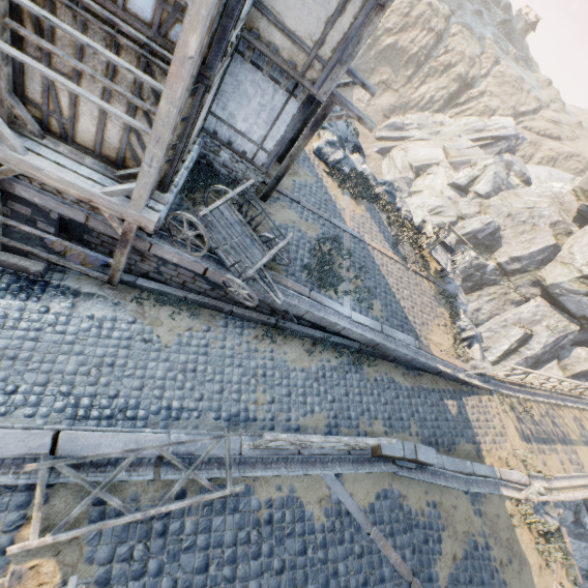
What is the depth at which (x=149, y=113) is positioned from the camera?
6.39m

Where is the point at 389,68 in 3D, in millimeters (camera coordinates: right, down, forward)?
(13299, -31109, 44305)

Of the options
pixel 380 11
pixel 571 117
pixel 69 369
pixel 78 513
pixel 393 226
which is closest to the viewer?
pixel 78 513

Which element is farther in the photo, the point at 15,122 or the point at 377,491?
the point at 377,491

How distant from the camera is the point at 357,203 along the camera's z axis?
1471cm

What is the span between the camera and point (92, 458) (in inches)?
217

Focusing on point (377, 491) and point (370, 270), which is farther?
point (370, 270)

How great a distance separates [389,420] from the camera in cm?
1078

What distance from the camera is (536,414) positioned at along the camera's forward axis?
1411cm

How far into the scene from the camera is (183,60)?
15.5 feet

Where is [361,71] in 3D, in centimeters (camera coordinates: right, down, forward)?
(906, -2945, 4270)

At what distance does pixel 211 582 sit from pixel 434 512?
20.0ft

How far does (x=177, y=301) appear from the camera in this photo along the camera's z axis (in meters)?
10.0

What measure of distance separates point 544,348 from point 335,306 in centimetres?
2495

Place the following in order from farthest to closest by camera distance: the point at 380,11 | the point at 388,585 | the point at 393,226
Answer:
the point at 393,226 → the point at 388,585 → the point at 380,11

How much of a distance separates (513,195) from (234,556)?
39546 mm

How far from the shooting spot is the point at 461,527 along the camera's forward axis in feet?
29.9

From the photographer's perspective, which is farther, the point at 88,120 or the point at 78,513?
the point at 88,120

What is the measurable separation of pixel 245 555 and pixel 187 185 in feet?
28.8

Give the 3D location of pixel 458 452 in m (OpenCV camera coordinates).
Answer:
(5.57, 5.37, 11.12)

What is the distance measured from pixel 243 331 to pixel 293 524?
17.2ft

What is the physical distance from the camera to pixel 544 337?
2623 cm

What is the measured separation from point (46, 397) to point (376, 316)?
9403 mm
